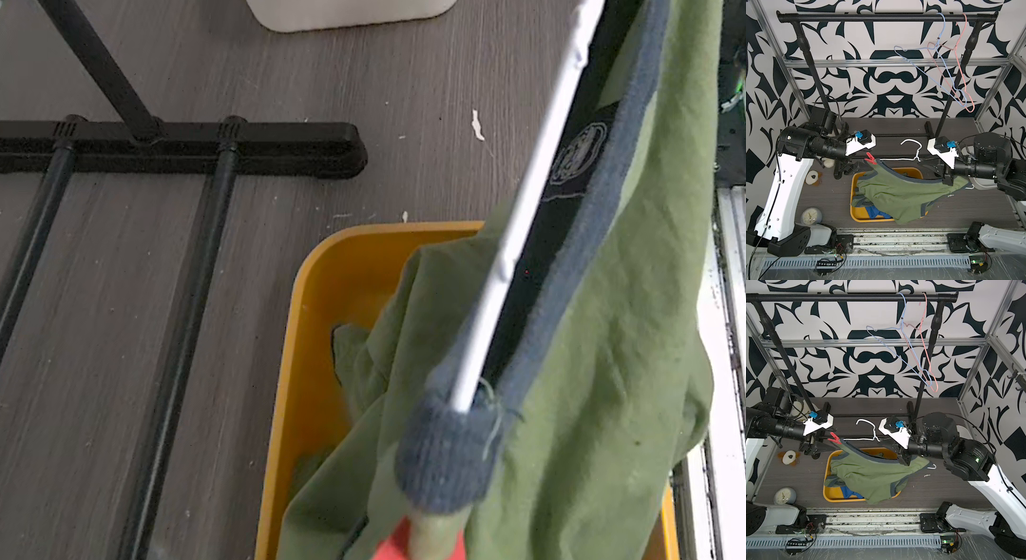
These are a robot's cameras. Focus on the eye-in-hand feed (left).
<question>Let me know the depth of the spot at column 189, row 455. [centimeters] No need to be exact. Digits only.</question>
<answer>51</answer>
<question>Let me know the depth of the spot at column 384, row 52. [centimeters] No need to be exact. Digits only.</question>
<answer>64</answer>
<question>Let me know the depth of the spot at column 49, row 198. [centimeters] No need to be exact. Digits only.</question>
<answer>60</answer>
<question>Let me know the depth of the spot at column 157, row 502. [centimeters] No need to be exact. Digits only.</question>
<answer>47</answer>
<question>Let me know the depth of the spot at column 240, row 123. [centimeters] No need to be exact. Digits only.</question>
<answer>59</answer>
<question>Let me know the depth of the spot at column 55, row 15. [centimeters] No need to be exact. Digits only.</question>
<answer>47</answer>
<question>In three-dimensional space, how far apart are the spot at column 240, row 123 and the spot at column 55, row 15 (centimeters)? No need to be exact. Digits only.</question>
<answer>16</answer>
<question>From the camera, how far is the spot at column 338, row 456 (centimeters)? No need to be exact. Digits only.</question>
<answer>36</answer>
